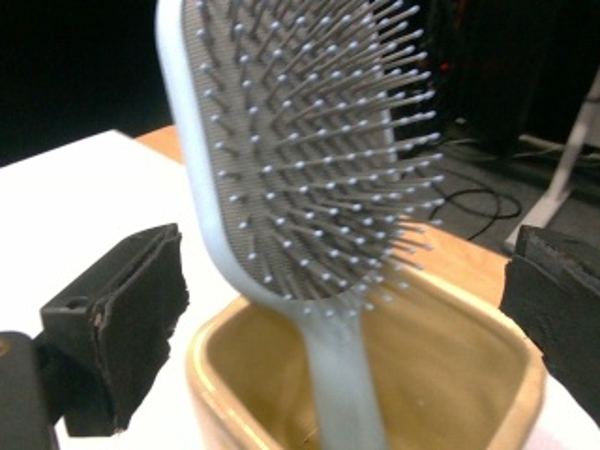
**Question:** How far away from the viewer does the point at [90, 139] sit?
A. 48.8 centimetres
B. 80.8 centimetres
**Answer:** A.

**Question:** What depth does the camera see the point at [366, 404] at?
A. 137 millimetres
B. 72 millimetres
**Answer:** A.

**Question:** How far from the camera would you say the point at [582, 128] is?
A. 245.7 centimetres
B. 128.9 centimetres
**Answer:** B.

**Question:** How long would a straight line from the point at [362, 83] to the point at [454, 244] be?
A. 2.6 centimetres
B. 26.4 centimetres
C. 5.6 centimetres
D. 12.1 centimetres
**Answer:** B.

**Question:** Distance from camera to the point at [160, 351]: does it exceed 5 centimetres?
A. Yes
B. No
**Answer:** A.

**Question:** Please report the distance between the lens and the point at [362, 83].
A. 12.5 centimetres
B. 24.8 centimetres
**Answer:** A.

